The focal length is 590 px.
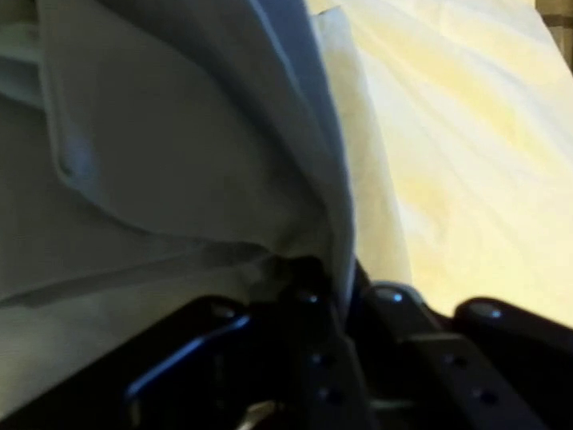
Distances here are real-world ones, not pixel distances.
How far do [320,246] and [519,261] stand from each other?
0.254 meters

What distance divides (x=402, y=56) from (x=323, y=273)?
0.242 metres

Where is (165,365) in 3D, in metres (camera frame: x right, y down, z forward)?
(-0.021, 0.026, 0.101)

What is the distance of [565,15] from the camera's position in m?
0.540

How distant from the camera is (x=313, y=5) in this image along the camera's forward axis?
1.092 ft

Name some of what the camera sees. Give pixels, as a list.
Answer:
- pillowcase [167, 121]

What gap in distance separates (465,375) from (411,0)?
0.348 metres

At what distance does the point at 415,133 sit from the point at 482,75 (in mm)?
78

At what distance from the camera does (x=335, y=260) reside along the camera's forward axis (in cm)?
13.8

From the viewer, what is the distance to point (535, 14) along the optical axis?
495mm

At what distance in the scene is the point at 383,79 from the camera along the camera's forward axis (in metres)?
0.340

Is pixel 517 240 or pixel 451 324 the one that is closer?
pixel 451 324

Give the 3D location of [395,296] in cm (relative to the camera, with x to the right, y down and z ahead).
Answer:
(2.3, 1.8, 13.2)

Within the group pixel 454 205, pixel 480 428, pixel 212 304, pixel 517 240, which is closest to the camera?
pixel 480 428

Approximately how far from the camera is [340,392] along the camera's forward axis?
9.2 cm

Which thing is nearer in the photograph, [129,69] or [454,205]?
[129,69]

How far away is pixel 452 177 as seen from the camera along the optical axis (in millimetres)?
346

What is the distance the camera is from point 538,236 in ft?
1.244
